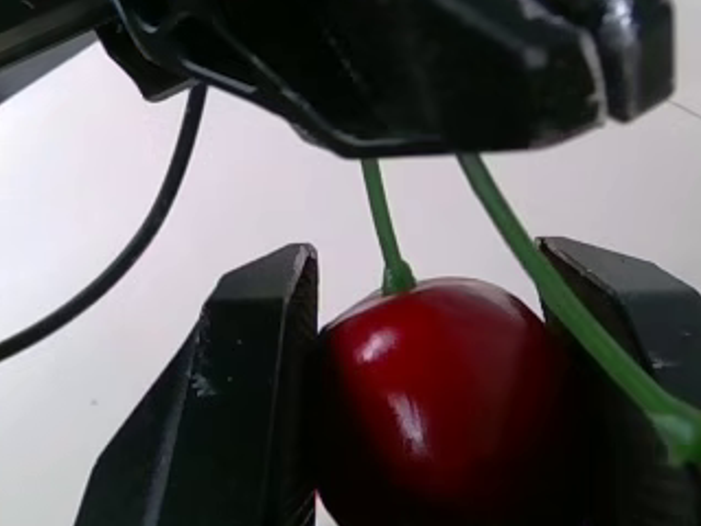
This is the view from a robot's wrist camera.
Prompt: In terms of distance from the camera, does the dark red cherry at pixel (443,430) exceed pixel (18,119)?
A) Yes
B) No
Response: B

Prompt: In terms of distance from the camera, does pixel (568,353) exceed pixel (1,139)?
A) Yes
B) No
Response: B

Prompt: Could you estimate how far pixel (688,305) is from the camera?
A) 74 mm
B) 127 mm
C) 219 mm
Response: A

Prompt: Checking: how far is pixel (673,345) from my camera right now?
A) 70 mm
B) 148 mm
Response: A

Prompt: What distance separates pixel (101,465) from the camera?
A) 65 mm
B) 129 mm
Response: A

